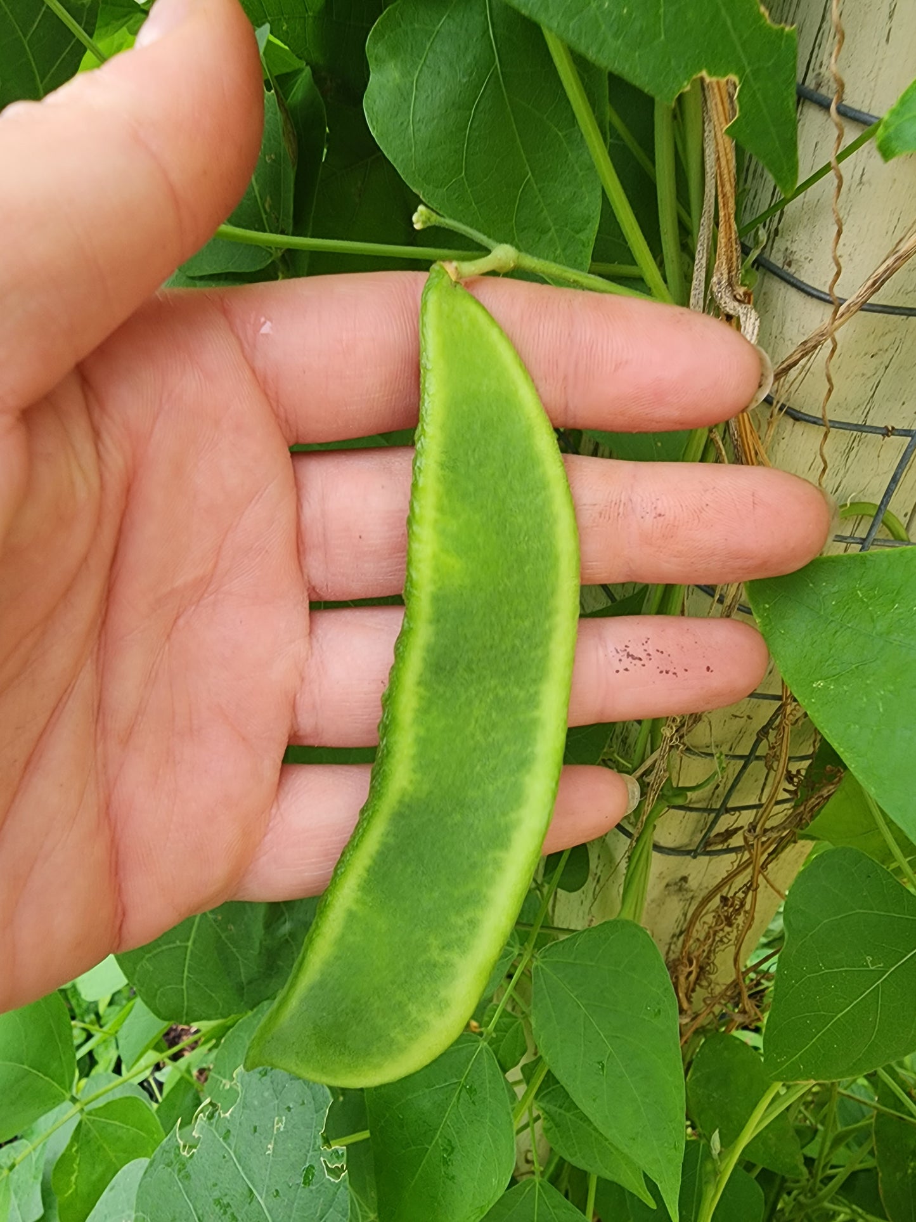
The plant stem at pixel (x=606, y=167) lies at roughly nineteen centimetres from the camera.
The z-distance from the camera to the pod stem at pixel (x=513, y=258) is nineteen centimetres.
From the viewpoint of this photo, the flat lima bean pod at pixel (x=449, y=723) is twenty centimetres away.
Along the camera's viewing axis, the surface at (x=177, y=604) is twenty-two centimetres out.
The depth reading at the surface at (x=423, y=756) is twenty centimetres.
